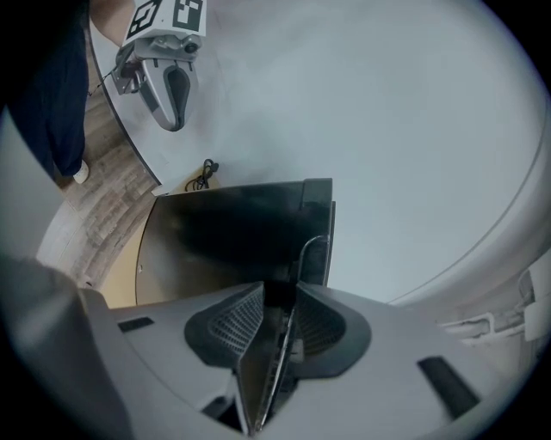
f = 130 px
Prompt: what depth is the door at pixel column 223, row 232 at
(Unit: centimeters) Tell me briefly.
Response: Roughly 14.8 centimetres from the viewpoint.

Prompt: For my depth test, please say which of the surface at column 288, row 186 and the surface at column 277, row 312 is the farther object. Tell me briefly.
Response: Looks like the surface at column 288, row 186.

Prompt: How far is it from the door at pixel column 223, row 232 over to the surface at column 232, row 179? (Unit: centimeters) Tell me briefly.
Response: ~49.5 centimetres

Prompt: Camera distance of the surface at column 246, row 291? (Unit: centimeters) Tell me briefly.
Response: About 9.2 centimetres from the camera.

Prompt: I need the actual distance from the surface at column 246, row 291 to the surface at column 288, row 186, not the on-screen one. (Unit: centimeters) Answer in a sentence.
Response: It's about 11.0 centimetres.

